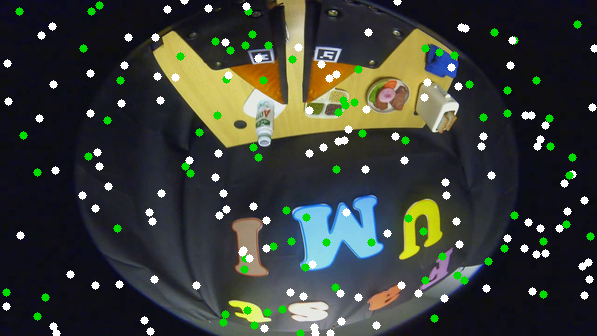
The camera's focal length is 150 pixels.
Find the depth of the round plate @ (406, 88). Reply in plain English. 351 millimeters, roughly.
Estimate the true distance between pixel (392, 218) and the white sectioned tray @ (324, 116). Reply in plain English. Straight line: 523 millimeters.
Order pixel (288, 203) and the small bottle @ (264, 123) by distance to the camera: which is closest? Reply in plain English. It's the small bottle @ (264, 123).
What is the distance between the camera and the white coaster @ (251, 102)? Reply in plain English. Roughly 470 millimeters.
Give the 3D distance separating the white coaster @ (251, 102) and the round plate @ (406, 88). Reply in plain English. I get 571 millimeters.
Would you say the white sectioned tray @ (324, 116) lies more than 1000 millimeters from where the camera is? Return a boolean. False
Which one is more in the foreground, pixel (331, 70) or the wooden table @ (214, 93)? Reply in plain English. Pixel (331, 70), I think.
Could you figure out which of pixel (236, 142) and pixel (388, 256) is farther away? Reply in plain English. Pixel (236, 142) is further.
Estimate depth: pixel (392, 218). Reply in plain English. It's roughly 441 millimeters from the lens.
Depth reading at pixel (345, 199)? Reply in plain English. It's roughly 515 millimeters from the lens.
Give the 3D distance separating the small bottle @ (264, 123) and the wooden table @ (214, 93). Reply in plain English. About 239 millimeters apart.
